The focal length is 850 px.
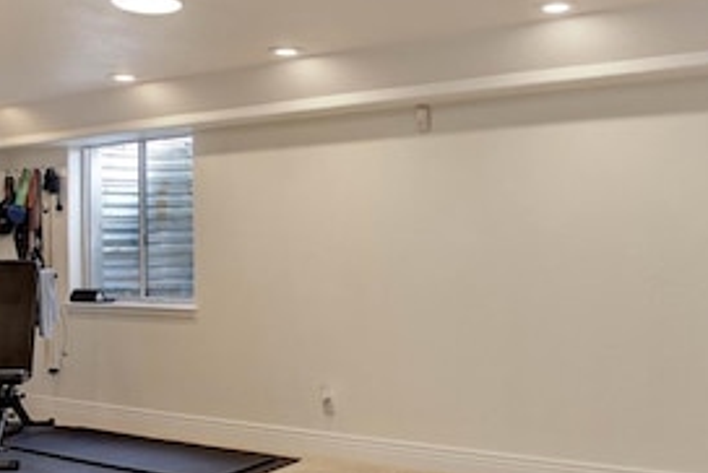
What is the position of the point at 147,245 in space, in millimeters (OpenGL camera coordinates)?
(-1544, -75, -6550)

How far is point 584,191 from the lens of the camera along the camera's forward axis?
4.33 metres

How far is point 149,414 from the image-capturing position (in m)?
6.09

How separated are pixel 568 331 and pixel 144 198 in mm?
3541

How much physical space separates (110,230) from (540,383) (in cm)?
377

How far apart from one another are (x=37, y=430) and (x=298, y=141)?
291 cm

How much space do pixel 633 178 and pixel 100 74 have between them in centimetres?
336

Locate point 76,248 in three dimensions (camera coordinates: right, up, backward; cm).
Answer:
(-213, -10, -677)

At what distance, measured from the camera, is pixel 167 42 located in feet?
15.5

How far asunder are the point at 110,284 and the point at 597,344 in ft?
13.1

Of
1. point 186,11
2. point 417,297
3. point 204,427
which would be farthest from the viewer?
point 204,427

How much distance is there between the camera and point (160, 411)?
19.8 feet

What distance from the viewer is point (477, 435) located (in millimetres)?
4666

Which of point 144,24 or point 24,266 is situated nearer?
point 144,24

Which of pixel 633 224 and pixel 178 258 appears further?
pixel 178 258

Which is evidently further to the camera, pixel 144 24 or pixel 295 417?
pixel 295 417

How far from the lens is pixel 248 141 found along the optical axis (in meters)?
5.59

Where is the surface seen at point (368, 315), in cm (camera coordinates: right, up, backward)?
(9, -48, -507)

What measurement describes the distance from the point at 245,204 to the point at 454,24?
6.45 ft

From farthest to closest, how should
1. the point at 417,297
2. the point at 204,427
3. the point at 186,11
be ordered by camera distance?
the point at 204,427 → the point at 417,297 → the point at 186,11

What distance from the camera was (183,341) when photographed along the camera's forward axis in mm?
5942

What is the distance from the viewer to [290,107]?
5099 mm

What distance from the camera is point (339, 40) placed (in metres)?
4.64
